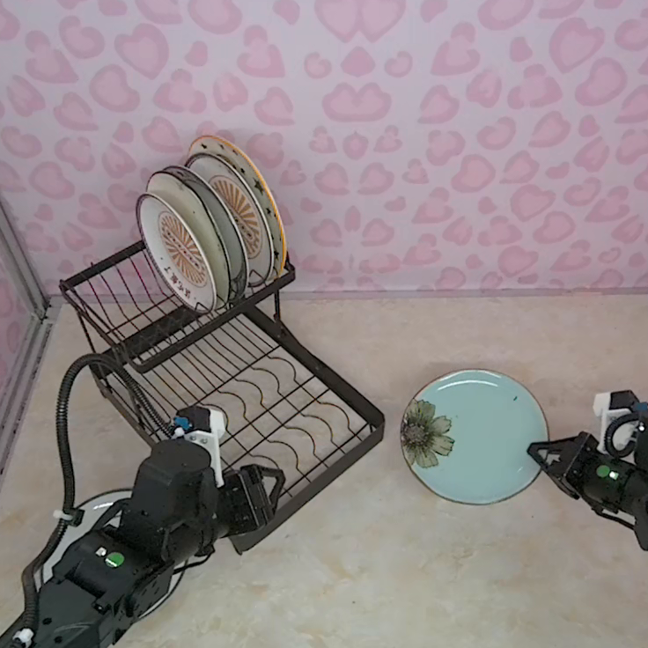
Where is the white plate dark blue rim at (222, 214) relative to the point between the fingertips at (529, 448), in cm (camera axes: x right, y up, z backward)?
-40.4, 30.2, 5.6
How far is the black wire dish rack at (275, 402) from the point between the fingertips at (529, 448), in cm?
39.4
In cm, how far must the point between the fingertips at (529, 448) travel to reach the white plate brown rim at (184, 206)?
56.1
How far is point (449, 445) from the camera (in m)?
0.92
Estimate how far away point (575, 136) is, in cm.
102.2
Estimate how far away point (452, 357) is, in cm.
114.5
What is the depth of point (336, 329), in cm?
119.0
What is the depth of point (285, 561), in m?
0.91
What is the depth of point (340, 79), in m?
0.96
